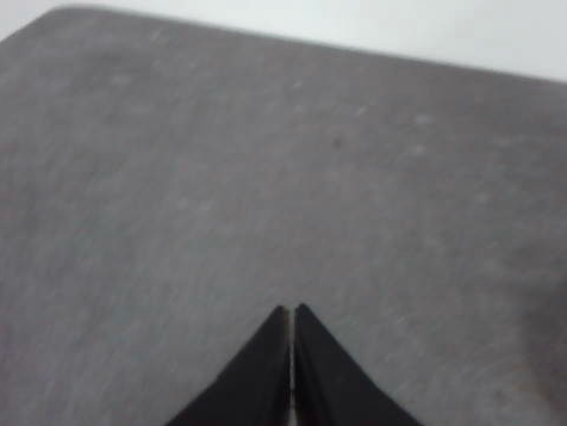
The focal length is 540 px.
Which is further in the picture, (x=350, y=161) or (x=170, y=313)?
(x=350, y=161)

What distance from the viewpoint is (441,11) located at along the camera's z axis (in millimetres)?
675

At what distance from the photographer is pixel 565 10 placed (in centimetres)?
67.1

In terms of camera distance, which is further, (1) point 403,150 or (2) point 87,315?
(1) point 403,150

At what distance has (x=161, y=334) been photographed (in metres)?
0.279

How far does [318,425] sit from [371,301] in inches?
9.30

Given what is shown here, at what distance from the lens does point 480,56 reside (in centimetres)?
70.8

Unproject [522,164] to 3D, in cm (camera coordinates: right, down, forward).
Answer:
(22.3, -4.6, 50.2)

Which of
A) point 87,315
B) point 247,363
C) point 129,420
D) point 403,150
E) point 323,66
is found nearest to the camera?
point 247,363

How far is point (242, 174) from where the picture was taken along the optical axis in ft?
1.360

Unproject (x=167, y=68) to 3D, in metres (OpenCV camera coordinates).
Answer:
(-0.121, -0.150, 0.560)

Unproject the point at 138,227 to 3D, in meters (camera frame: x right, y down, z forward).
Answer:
(-0.092, 0.009, 0.345)

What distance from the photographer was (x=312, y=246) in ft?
1.165

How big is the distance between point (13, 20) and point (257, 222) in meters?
0.528

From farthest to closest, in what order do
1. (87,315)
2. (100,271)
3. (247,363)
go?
1. (100,271)
2. (87,315)
3. (247,363)

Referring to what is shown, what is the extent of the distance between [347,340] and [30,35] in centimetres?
49.3

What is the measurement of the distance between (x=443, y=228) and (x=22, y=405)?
11.28 inches

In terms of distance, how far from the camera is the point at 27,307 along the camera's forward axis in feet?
0.925

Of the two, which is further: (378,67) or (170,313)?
(378,67)

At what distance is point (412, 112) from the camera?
56.2cm

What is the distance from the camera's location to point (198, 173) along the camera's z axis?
40.7 cm

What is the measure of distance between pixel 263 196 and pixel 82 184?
12.5 centimetres

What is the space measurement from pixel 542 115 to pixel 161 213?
46.6 centimetres
